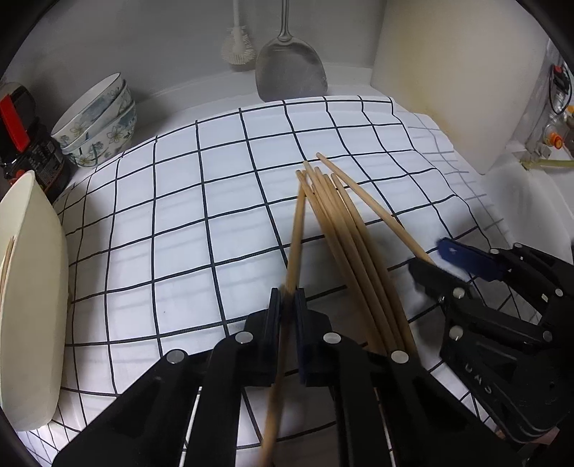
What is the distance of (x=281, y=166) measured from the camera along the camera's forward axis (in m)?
0.186

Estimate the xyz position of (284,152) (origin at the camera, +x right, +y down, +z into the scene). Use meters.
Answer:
(-0.003, -0.082, 0.194)

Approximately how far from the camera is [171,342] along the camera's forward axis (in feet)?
0.366

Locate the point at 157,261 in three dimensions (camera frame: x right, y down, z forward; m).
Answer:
(-0.094, 0.015, 0.138)

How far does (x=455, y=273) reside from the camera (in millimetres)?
135

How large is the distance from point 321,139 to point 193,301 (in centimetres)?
18.5

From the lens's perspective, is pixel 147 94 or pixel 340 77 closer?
pixel 147 94

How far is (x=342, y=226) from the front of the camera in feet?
0.493

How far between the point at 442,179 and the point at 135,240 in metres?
0.294

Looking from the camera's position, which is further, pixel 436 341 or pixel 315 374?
pixel 436 341

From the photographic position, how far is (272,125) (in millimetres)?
200

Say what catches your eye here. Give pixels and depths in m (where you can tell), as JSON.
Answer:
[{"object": "cream holder", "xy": [29, 287]}, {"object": "metal spatula", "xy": [291, 72], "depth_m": 0.204}, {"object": "dark bottle", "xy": [25, 140]}, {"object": "brush", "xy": [239, 47]}, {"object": "white checked cloth", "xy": [172, 223], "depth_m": 0.155}, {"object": "white block", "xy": [456, 72]}]

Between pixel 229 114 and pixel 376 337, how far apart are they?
0.765ft

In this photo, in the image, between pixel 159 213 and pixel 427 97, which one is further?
pixel 427 97

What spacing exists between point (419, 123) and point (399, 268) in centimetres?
21.9

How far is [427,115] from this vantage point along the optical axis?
24.8 centimetres

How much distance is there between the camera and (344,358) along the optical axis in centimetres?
6.7

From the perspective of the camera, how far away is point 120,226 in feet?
0.503
